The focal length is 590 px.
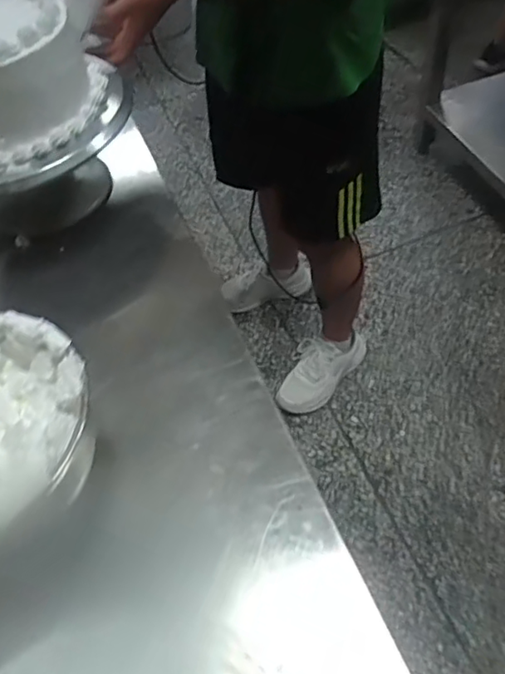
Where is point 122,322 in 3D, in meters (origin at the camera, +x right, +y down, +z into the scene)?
(-0.157, -0.019, 0.712)

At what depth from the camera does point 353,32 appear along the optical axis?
82.7 centimetres

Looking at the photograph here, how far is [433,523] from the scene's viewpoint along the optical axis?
1275 mm

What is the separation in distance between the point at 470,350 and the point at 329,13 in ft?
3.10

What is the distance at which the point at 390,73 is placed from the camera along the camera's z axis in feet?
6.91

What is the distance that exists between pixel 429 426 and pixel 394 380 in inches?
5.29

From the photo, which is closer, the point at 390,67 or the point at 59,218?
the point at 59,218

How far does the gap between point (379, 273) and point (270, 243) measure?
0.33 metres

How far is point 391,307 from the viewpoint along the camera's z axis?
5.192 feet

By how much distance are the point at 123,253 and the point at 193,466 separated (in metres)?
0.32

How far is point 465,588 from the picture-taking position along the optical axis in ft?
3.96

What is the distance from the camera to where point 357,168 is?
1024 mm

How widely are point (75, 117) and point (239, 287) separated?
94.8 centimetres

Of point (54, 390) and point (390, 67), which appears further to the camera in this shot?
point (390, 67)

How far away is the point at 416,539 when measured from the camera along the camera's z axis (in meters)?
1.26

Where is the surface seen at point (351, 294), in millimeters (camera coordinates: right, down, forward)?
(218, -95, 1309)

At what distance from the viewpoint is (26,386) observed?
52.5cm

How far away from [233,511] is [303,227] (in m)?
0.73

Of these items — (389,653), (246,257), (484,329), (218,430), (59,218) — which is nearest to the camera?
(389,653)

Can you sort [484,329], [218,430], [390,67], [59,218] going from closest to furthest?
1. [218,430]
2. [59,218]
3. [484,329]
4. [390,67]

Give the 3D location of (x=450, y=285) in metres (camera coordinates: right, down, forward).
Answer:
(0.536, -0.142, 1.615)

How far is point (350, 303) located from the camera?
1325mm

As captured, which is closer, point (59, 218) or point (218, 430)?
point (218, 430)
